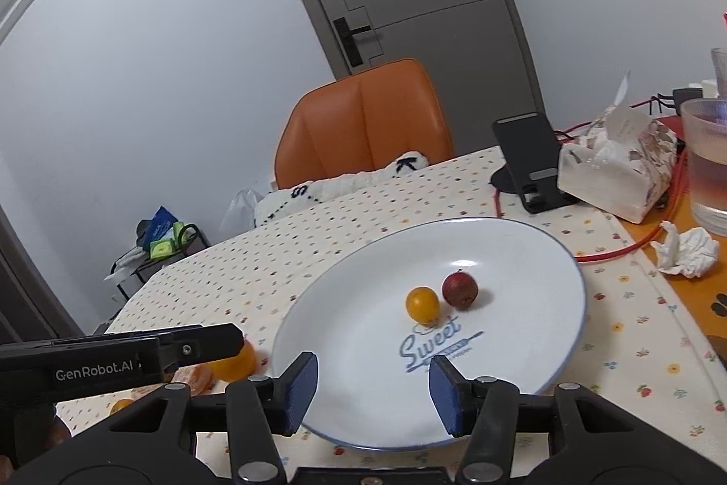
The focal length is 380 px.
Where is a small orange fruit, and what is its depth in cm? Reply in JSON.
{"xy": [422, 304], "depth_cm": 25.9}
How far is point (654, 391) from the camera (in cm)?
15.2
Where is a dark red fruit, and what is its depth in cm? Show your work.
Pixel: (459, 290)
Endpoints: (449, 305), (470, 274)
Size in pixels = √((470 − 449)² + (305 − 274)²) = 37 px
Real size ≈ 2.5 cm
Depth = focal length × real size ÷ size in pixels = 380 × 2.5 ÷ 37 = 25.7 cm
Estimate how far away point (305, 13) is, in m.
1.391
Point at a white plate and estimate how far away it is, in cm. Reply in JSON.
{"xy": [540, 260], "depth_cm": 24.0}
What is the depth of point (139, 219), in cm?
193.5
